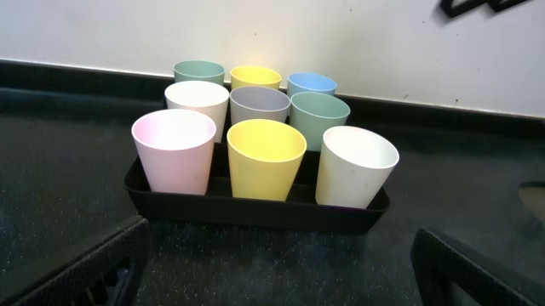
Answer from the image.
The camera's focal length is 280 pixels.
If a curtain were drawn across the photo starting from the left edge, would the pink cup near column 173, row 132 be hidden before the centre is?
yes
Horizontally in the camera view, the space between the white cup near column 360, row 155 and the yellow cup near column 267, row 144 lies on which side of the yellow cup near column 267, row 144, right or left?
right
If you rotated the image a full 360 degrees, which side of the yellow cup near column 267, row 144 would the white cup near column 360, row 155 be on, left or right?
right
